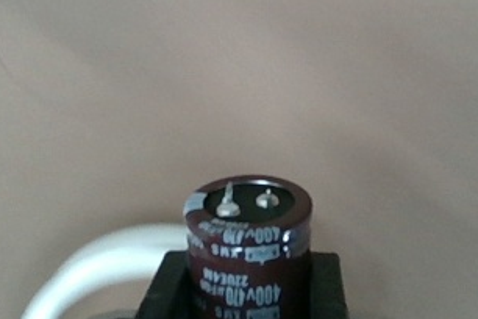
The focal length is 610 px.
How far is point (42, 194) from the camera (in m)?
0.29
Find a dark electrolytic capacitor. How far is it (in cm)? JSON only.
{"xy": [249, 221], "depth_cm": 13.9}
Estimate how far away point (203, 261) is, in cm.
13.7
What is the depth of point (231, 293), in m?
0.14
